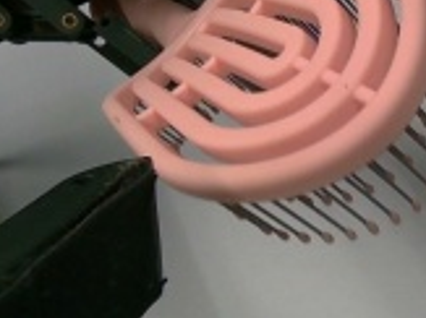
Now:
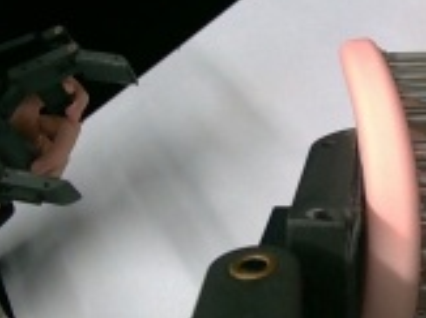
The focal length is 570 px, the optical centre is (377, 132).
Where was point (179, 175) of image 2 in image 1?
hidden
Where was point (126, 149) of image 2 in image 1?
hidden
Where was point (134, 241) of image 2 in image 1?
hidden
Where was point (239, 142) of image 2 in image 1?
hidden
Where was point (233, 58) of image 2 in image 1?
out of view
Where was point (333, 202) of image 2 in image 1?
on the gripper
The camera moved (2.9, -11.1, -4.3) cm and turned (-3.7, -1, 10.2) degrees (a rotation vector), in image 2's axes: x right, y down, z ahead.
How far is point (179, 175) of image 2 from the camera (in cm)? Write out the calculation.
Match in image 1: hidden, so can't triangulate
Depth by eye ≈ 51.0 cm
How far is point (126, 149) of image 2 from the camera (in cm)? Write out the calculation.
Match in image 1: hidden, so can't triangulate
Depth by eye ≈ 54.9 cm
